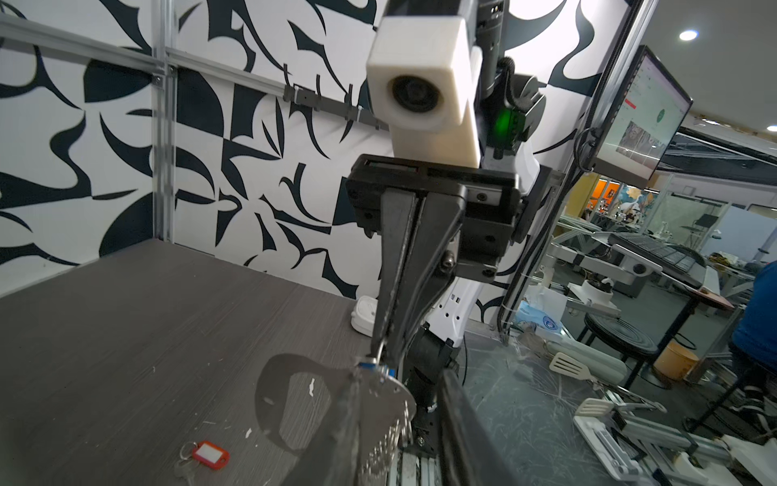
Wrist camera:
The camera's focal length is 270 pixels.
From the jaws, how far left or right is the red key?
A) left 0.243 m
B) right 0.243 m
A
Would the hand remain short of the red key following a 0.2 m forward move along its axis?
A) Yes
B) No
B
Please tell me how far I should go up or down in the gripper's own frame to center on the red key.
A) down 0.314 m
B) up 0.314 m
A
